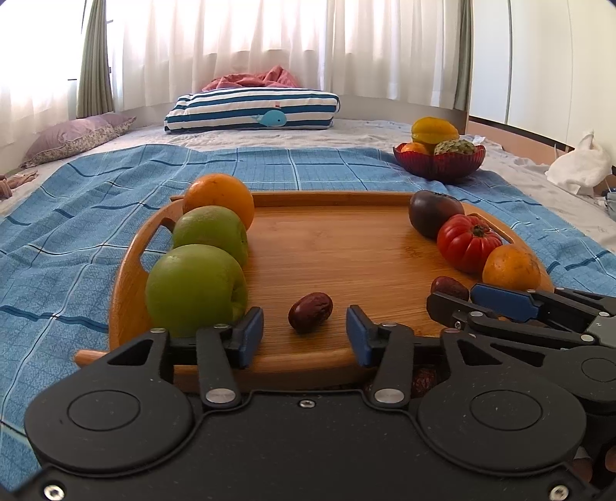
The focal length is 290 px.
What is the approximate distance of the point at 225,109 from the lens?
1.01 metres

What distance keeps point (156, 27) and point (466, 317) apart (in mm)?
1911

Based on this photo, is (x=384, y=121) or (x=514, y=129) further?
(x=384, y=121)

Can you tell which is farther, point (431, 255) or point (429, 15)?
point (429, 15)

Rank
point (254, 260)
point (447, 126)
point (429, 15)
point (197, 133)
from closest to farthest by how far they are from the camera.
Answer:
point (254, 260) → point (447, 126) → point (197, 133) → point (429, 15)

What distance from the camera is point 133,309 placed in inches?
6.10

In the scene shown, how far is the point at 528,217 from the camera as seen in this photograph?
0.39m

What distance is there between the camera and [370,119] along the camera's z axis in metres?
1.60

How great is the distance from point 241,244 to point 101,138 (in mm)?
1358

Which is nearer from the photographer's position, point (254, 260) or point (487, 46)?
point (254, 260)

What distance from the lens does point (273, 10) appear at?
4.062 feet

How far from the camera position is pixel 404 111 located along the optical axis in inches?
62.59

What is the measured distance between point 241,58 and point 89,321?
1662 mm

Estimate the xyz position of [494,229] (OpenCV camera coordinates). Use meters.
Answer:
(0.211, -0.015, 0.274)

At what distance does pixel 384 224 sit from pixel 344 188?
14.6cm

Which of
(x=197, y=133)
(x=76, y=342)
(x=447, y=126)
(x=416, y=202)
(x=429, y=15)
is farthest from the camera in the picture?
(x=429, y=15)

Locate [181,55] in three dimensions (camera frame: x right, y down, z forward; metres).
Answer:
(-0.722, -1.075, 1.273)

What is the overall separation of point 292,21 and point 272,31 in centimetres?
12.9

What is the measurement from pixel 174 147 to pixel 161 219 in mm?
395

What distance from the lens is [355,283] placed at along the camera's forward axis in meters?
0.22

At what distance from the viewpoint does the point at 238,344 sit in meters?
0.10

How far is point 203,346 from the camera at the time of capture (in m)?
0.09

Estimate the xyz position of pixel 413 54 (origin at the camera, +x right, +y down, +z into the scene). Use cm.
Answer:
(64.9, -115.5, 140.0)
